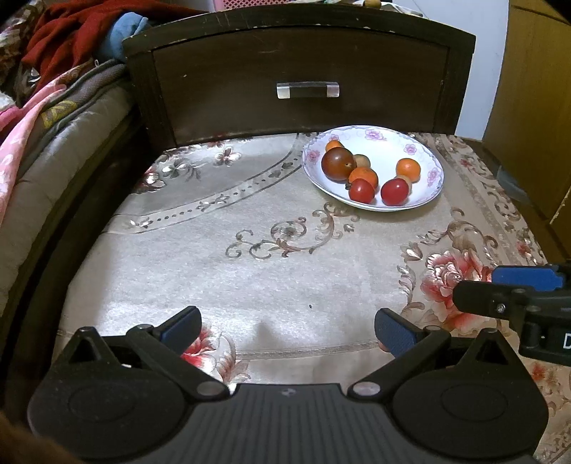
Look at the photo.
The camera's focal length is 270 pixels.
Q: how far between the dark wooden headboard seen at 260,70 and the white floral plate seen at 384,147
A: 21 cm.
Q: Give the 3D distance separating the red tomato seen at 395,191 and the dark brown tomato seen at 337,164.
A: 7 cm.
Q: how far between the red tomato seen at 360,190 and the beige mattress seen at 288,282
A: 12 cm.
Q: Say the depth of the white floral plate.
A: 35 cm.
